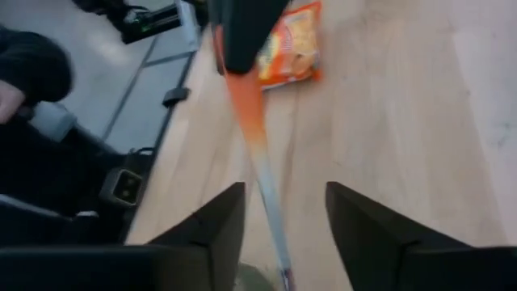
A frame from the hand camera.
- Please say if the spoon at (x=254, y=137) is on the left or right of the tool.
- Left
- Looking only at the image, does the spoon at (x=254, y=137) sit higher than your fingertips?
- Yes
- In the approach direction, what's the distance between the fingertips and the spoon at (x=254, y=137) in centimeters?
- 1.0 centimetres
